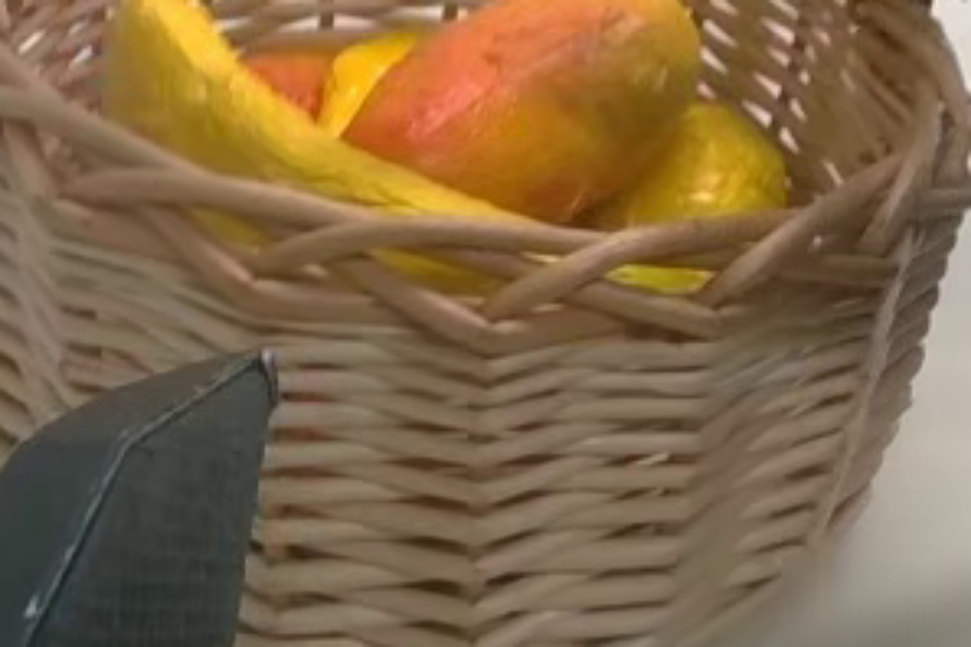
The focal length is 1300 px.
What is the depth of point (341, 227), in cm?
17.0
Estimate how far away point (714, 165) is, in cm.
28.0
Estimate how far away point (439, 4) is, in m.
0.336
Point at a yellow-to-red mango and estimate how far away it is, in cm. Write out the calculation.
Position in the image: (541, 99)
Opposite edges: (477, 15), (600, 199)
Span in pixels = sqrt((600 - 477)^2 + (199 - 15)^2) = 221 px
Real span ≈ 4.6 cm
Depth = focal length * real span / span in pixels = 1300 * 4.6 / 221 = 27.1 cm
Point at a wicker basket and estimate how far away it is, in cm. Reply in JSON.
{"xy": [554, 472], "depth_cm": 19.7}
